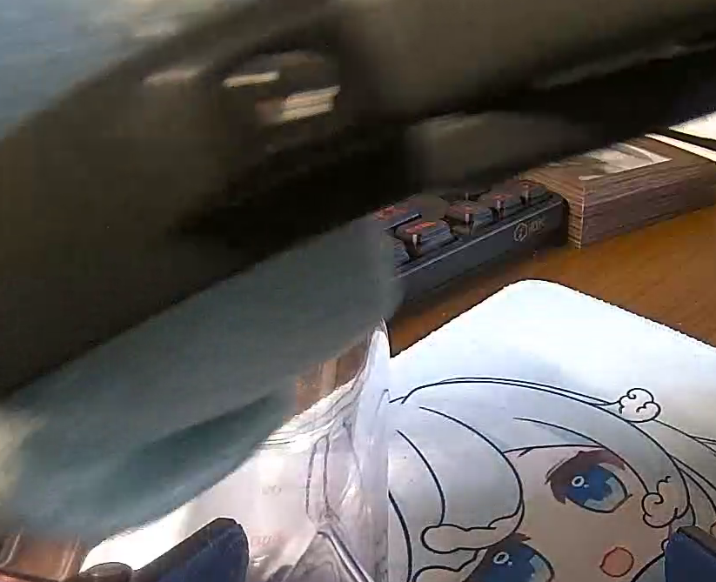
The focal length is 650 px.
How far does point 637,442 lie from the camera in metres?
0.18

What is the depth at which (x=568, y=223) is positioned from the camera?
11.21 inches

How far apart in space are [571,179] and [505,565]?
0.19 metres

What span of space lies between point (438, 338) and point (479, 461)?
0.06 meters

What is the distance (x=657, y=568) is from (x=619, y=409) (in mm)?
62

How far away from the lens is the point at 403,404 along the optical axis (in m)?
0.20

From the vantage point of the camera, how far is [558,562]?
14.7cm

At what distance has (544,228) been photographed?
0.28 meters

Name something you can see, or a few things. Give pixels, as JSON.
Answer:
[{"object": "blue-grey cloth", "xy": [30, 20]}, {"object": "clear plastic measuring cup", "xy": [343, 472]}]

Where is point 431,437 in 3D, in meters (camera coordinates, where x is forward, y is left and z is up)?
(0.189, -0.022, -0.043)

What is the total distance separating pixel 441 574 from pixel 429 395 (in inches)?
2.61

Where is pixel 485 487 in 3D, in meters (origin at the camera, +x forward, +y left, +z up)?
(0.172, -0.034, -0.054)

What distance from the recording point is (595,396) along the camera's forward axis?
7.82 inches

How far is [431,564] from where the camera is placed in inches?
5.96

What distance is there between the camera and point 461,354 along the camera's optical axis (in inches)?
8.66
